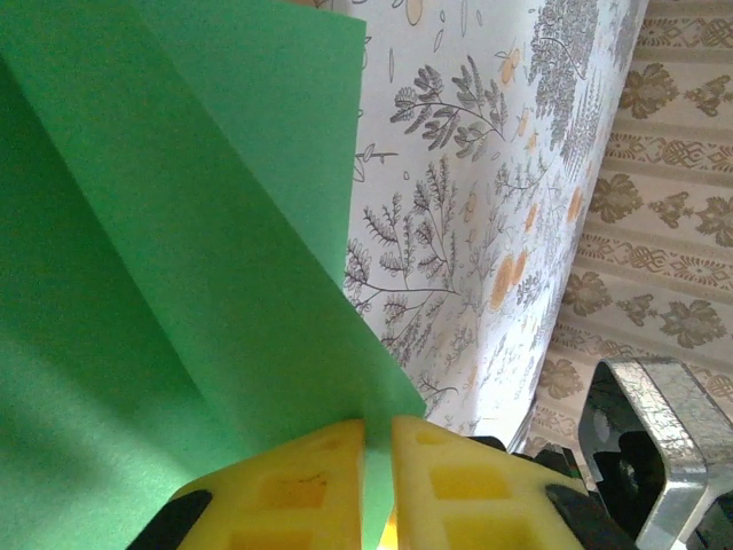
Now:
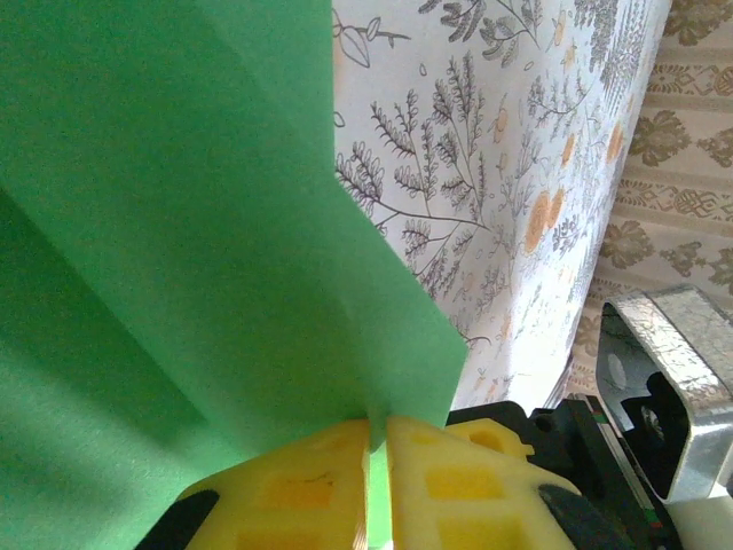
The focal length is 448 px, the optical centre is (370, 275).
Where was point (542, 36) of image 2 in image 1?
[507, 131]
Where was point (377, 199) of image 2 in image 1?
[364, 282]
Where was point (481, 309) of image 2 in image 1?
[450, 363]
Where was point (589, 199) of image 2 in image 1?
[551, 256]
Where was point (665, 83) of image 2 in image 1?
[621, 149]
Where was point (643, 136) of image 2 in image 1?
[601, 196]
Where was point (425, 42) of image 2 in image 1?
[409, 155]
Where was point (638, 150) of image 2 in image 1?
[597, 208]
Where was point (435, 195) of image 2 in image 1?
[413, 272]
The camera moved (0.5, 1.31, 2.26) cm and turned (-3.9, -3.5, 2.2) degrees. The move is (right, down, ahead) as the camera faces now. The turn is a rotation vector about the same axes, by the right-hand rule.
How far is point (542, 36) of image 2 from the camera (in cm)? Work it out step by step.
In image 1: (507, 131)
Lens distortion: small
With the camera's turn undone = (507, 131) rotated by (3.9, 3.5, -2.2) degrees = (535, 87)
Disparity in y = 87 − 36 = 51 px
Pixels from centre = 87 − 275 = -188 px
Depth = (focal length × move down − pixels from centre × move ahead) ÷ disparity = (448 × 1.31 − (-188) × 2.26) ÷ 51 = (586.88 − (-424.88)) ÷ 51 = 1011.76 ÷ 51 = 19.8 cm
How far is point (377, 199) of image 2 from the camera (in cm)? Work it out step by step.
In image 1: (364, 282)
Lens distortion: small
With the camera's turn undone = (364, 282) rotated by (3.9, 3.5, -2.2) degrees = (391, 251)
Disparity in y = 251 − 199 = 52 px
Pixels from centre = 251 − 275 = -24 px
Depth = (focal length × move down − pixels from centre × move ahead) ÷ disparity = (448 × 1.31 − (-24) × 2.26) ÷ 52 = (586.88 − (-54.24)) ÷ 52 = 641.12 ÷ 52 = 12.3 cm
